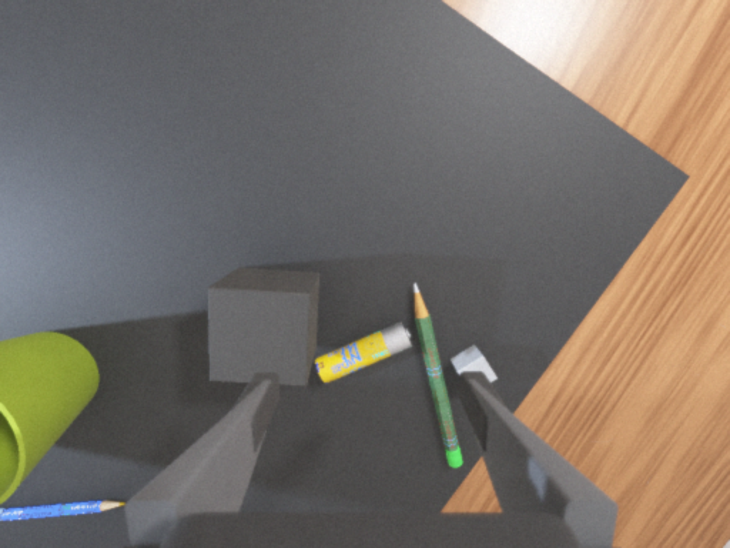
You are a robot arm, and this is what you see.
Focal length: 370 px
| estimated 3D distance, the cup at 39,398 to the battery at 364,353 | 18.6 centimetres |
| the block at 263,324 distance from viewpoint | 20.1 centimetres |
| point-to-point distance the pencil at 437,381–the cube at 472,363 | 3.0 centimetres |
